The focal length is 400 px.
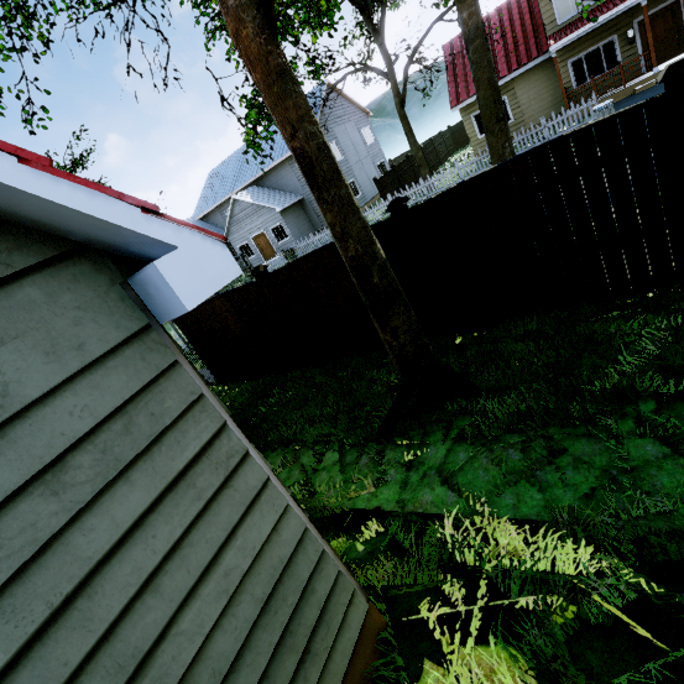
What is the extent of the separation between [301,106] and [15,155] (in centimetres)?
346

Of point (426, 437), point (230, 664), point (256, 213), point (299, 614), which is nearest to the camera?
point (230, 664)

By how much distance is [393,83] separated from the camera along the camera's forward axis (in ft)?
71.4

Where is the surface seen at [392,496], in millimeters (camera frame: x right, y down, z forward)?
(580, 1781, 4511)

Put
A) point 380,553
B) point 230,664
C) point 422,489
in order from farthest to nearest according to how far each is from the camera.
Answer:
point 422,489 → point 380,553 → point 230,664

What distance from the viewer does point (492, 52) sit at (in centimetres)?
2235

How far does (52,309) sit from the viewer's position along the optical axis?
187 cm

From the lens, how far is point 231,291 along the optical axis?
29.1 feet

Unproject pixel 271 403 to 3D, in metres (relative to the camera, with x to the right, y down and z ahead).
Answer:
(-1.53, 1.34, 8.50)

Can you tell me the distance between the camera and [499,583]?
325cm

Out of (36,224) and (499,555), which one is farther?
(499,555)

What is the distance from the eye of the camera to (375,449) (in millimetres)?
5424

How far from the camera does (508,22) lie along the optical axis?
21960 mm

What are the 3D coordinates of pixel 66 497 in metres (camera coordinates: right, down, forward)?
(-1.23, 0.70, 1.74)

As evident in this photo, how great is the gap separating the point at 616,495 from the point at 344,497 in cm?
284

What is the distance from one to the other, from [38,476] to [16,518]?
172 millimetres

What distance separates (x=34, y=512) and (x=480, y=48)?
61.8 feet

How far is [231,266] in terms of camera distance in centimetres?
240

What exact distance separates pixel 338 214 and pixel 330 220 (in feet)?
0.40

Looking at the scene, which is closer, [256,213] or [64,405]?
[64,405]

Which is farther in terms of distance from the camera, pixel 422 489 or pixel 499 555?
pixel 422 489

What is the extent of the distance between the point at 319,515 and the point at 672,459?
12.1 feet

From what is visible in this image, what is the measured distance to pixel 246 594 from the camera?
7.65 feet
